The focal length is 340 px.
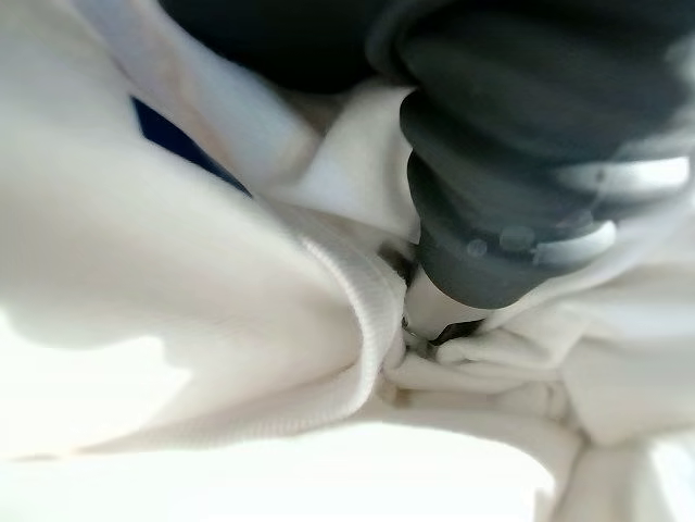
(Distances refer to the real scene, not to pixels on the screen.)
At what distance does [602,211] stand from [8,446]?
0.146m

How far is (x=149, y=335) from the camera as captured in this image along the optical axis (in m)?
0.085

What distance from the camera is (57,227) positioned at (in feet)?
0.261

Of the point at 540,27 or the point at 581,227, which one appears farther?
the point at 581,227

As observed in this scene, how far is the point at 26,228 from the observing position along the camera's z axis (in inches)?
3.04

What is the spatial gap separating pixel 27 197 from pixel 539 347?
0.124 metres

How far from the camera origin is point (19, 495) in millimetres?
87

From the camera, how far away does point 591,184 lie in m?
0.060

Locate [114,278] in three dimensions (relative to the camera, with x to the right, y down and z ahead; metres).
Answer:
(-0.060, 0.000, 0.084)

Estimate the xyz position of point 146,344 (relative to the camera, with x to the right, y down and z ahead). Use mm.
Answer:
(-53, 16, 85)

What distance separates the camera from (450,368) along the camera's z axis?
0.304 ft

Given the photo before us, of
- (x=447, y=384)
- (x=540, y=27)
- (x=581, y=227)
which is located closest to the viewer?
(x=540, y=27)

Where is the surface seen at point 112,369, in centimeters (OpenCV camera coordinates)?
(-6.1, 2.2, 8.6)

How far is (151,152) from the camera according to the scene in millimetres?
77

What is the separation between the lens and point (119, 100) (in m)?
0.080

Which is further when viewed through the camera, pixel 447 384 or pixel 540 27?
pixel 447 384

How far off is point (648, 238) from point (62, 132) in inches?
5.23

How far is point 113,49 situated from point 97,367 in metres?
0.076

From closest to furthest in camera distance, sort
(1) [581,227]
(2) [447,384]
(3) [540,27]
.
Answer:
(3) [540,27]
(1) [581,227]
(2) [447,384]

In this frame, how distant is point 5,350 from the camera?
78mm

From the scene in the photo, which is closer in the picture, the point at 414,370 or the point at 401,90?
the point at 401,90

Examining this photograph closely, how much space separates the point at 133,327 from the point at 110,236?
0.075ft
